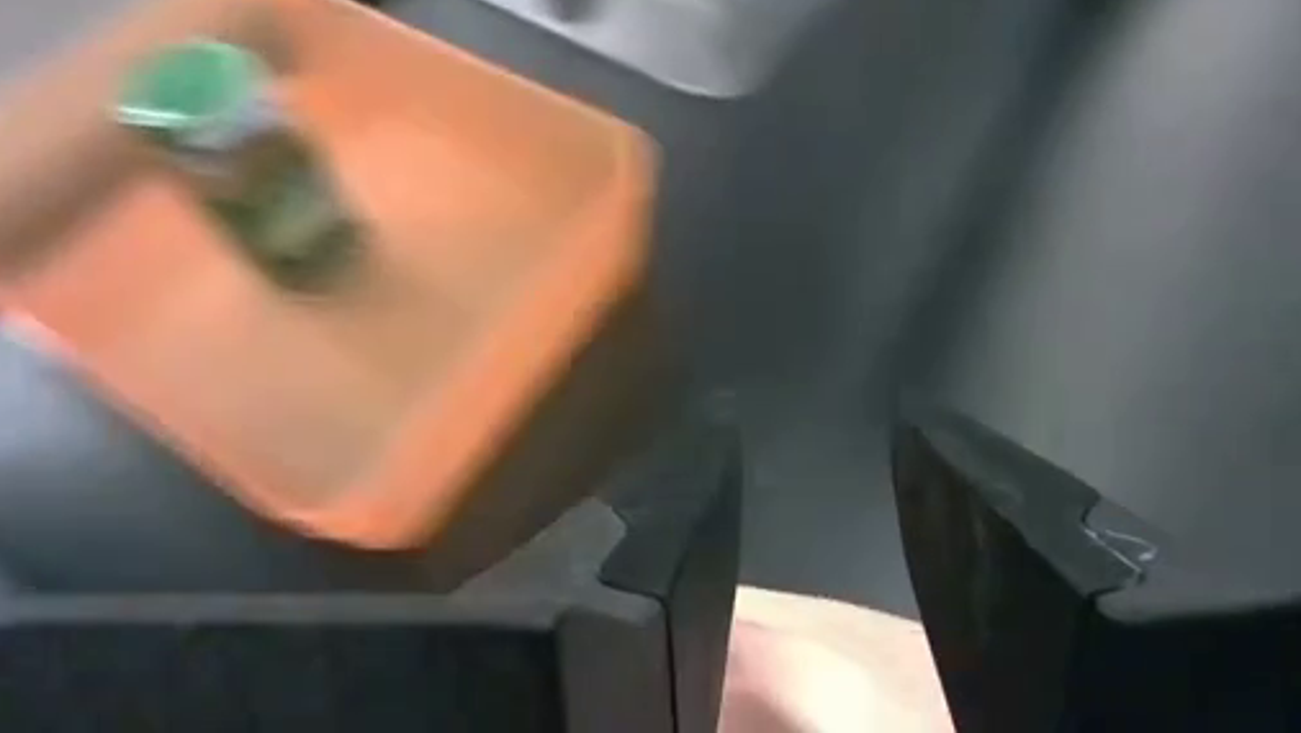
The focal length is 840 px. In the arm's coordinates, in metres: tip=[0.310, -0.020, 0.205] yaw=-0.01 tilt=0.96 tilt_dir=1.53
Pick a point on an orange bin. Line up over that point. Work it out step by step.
Orange bin: pixel (343, 399)
Where the gripper would land: (753, 660)
Error right in the image ≈ -0.165 m
Error up in the image ≈ 0.107 m
Image right, in the arm's axes = (cos(yaw), sin(yaw)) = (cos(-0.01), sin(-0.01)) = (1.000, -0.010)
Image up, in the arm's axes = (-sin(yaw), cos(yaw)) = (0.010, 1.000)
Move = error right × image right + error up × image up = -0.165 × (1.000, -0.010) + 0.107 × (0.010, 1.000) = (-0.164, 0.109) m
Target = tip + move = (0.310, -0.020) + (-0.164, 0.109) = (0.146, 0.089) m
Distance to move = √((-0.164)² + 0.109²) = 0.197 m
Lined up before the move (within 0.02 m)? 0.197 ≥ 0.02, so no
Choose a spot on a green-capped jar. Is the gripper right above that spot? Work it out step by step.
Green-capped jar: pixel (196, 104)
Where the gripper would land: (753, 660)
Error right in the image ≈ -0.195 m
Error up in the image ≈ 0.165 m
Image right, in the arm's axes = (cos(yaw), sin(yaw)) = (cos(-0.01), sin(-0.01)) = (1.000, -0.010)
Image up, in the arm's axes = (-sin(yaw), cos(yaw)) = (0.010, 1.000)
Move = error right × image right + error up × image up = -0.195 × (1.000, -0.010) + 0.165 × (0.010, 1.000) = (-0.193, 0.167) m
Target = tip + move = (0.310, -0.020) + (-0.193, 0.167) = (0.117, 0.147) m
Distance to move = √((-0.193)² + 0.167²) = 0.255 m
Lined up (within 0.02 m)? 0.255 ≥ 0.02, so no
